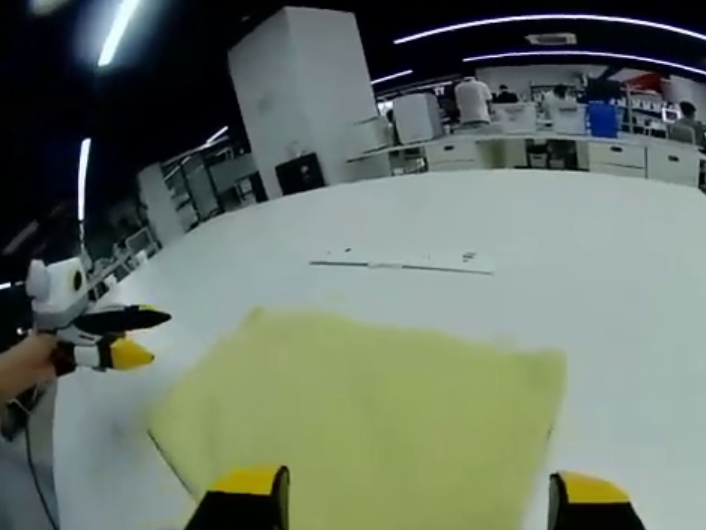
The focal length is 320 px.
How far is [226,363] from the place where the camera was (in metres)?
0.307

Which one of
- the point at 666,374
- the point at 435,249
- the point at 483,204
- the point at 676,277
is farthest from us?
the point at 483,204

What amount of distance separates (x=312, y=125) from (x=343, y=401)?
2947 millimetres

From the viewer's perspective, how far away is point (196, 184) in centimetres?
572.2

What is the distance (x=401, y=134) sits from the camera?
2.404m

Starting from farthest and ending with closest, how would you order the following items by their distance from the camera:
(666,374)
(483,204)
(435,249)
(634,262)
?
(483,204), (435,249), (634,262), (666,374)

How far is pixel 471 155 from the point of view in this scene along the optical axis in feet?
6.820

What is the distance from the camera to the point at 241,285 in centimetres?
52.7

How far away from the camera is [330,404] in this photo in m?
0.212

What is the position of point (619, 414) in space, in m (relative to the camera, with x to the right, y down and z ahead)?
(0.162, 0.087, 0.127)

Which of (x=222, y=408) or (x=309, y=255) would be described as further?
(x=309, y=255)

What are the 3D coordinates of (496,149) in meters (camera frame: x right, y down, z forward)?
(1.116, -0.999, 2.314)

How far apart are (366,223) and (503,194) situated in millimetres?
276

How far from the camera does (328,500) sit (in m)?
0.144

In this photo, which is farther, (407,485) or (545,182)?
(545,182)

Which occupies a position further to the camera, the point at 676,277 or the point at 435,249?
the point at 435,249

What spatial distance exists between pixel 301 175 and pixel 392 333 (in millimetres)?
2709

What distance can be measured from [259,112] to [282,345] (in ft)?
11.308

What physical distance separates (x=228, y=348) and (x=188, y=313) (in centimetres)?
22.3

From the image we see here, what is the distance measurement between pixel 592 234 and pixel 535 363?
27.6 cm

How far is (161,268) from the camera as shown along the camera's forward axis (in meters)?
1.042

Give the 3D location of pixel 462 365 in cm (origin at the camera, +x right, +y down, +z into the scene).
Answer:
(7.7, 7.0, 20.5)

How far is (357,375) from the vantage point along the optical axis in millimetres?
231
